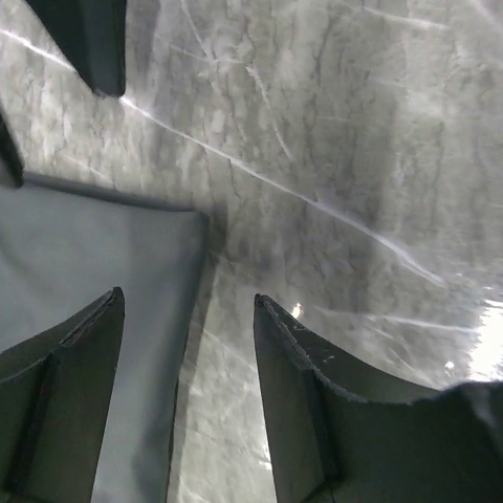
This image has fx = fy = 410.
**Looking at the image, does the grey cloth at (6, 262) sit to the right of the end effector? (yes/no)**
no

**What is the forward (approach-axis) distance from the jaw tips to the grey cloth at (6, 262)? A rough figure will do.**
I'd say 0.07 meters.

